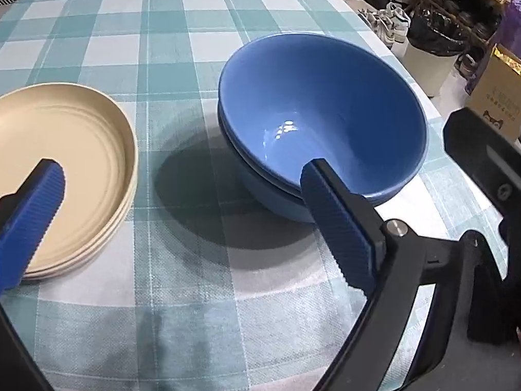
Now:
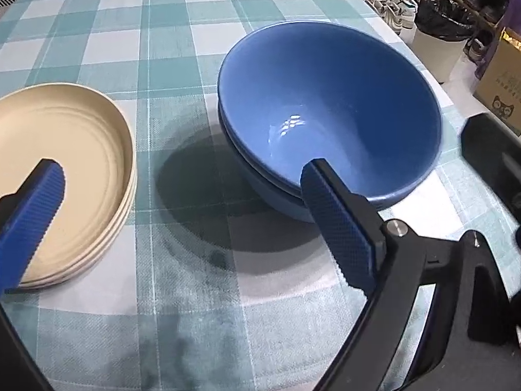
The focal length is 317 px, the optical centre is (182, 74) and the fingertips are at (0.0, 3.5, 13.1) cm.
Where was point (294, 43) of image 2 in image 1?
[291, 53]
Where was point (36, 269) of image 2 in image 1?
[35, 262]
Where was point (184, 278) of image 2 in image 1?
[180, 273]
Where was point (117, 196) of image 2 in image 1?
[117, 194]
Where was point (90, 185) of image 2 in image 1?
[90, 184]
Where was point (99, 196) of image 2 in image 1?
[99, 194]
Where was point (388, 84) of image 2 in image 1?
[378, 95]
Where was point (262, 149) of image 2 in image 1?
[259, 151]
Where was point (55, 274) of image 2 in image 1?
[54, 267]
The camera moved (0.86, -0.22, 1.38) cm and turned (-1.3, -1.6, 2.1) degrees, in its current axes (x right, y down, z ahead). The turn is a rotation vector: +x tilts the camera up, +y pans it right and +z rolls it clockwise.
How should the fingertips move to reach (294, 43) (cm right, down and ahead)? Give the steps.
In image 1: (291, 53)
Lens distortion: small
With the camera's turn undone = (291, 53) rotated by (1.3, 1.6, -2.1) degrees = (300, 41)
Disparity in x = 300 - 294 = 6 px, too small to triangulate
Estimated depth ≈ 26.2 cm
Right of the camera ≈ 9.7 cm
Down from the camera ≈ -2.6 cm
Offset = (right, down, depth) - fingertips = (9.7, -2.6, 26.2) - (0.0, 3.5, 13.1) = (9.7, -6.1, 13.1) cm
Between the fingers? no
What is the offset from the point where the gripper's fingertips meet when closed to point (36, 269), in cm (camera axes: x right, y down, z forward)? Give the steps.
In image 1: (35, 262)
Lens distortion: too large to triangulate
Estimated depth ≈ 18.0 cm
Right of the camera ≈ -10.6 cm
Down from the camera ≈ 14.2 cm
Offset = (right, down, depth) - fingertips = (-10.6, 14.2, 18.0) - (0.0, 3.5, 13.1) = (-10.6, 10.7, 4.9) cm
Between the fingers? no
